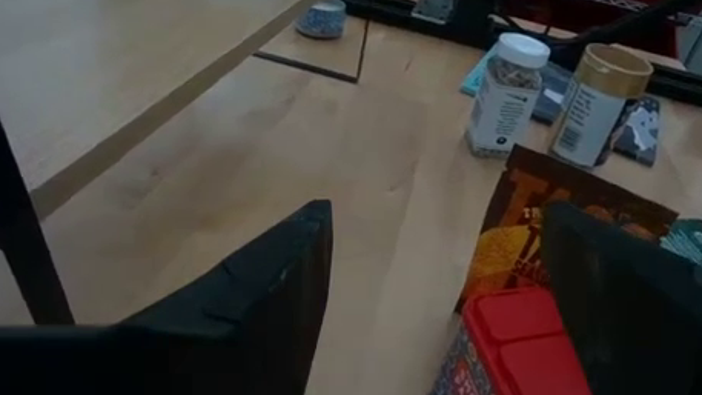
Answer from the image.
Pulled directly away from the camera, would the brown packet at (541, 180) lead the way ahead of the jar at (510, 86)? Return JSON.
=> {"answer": "no"}
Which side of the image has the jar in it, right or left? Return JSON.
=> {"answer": "right"}
